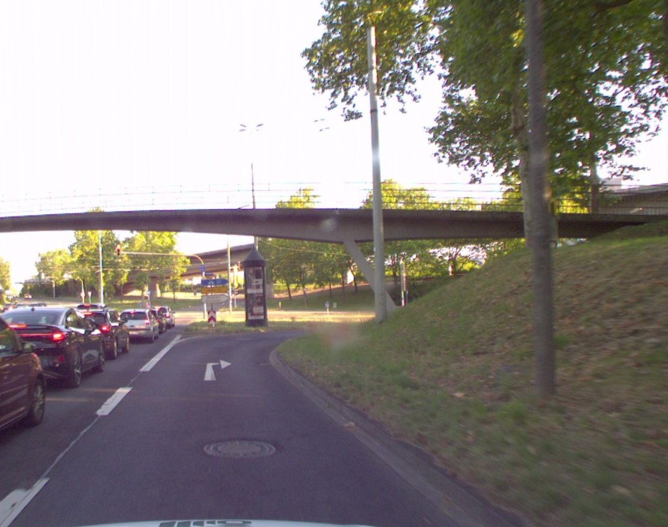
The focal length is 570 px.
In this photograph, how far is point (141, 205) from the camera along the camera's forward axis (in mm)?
32381

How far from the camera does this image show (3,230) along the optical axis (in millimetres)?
31183

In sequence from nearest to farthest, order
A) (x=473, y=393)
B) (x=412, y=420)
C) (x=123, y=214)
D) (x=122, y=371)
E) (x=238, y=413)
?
(x=412, y=420) < (x=238, y=413) < (x=473, y=393) < (x=122, y=371) < (x=123, y=214)

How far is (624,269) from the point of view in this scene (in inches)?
451

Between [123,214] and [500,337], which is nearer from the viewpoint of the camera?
[500,337]

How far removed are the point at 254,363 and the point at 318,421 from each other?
797 centimetres

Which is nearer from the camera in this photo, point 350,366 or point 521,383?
point 521,383

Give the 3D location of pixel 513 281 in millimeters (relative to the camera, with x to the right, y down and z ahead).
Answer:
(4167, 489, 15707)

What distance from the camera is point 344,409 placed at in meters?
7.82

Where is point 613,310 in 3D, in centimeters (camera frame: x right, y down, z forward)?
(405, 75, 1001)

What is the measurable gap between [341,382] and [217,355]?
8.50 meters

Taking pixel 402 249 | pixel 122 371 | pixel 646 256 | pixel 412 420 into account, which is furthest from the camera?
pixel 402 249

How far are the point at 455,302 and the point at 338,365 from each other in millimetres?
5435

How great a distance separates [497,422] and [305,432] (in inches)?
79.6

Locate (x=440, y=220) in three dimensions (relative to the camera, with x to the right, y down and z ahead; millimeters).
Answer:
(4434, -1904, 28423)

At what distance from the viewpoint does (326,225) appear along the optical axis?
29233mm

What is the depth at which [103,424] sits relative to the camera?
21.4 ft

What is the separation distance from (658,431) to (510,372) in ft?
11.4

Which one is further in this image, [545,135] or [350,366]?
[350,366]

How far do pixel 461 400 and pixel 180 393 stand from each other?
4.48 m

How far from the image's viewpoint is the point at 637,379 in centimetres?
733

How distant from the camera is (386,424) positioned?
6.42 meters

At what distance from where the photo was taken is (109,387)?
377 inches
